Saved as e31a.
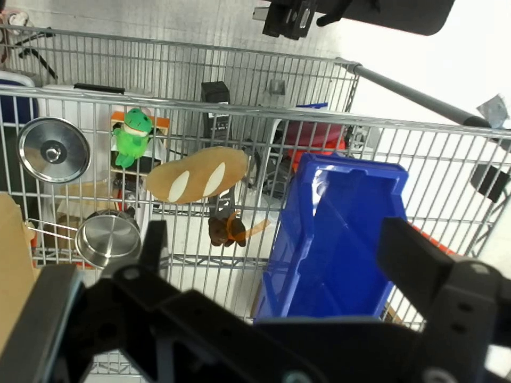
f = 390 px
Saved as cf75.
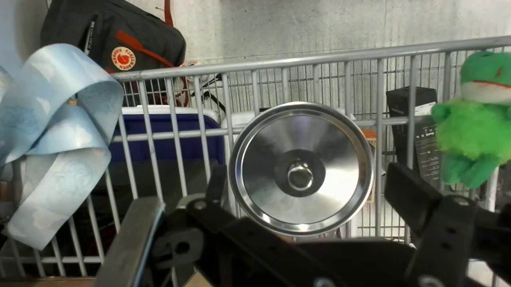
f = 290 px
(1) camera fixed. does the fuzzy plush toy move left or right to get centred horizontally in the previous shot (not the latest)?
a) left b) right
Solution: b)
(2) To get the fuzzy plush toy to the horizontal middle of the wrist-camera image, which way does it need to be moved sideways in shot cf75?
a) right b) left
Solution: b)
